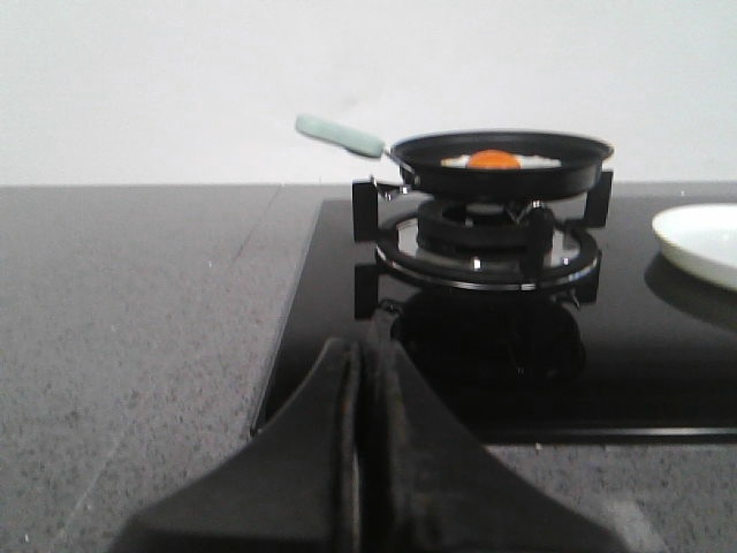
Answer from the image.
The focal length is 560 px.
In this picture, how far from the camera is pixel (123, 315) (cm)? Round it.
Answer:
Looks like 38 centimetres.
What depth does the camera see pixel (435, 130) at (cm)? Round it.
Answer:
Depth: 72 centimetres.
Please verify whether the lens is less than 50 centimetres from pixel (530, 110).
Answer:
Nope
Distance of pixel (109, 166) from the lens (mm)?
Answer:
The camera is 733 millimetres from pixel (109, 166).
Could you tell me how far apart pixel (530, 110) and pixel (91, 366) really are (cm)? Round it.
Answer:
I'd say 58 centimetres.
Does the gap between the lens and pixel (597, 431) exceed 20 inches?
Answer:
Nope
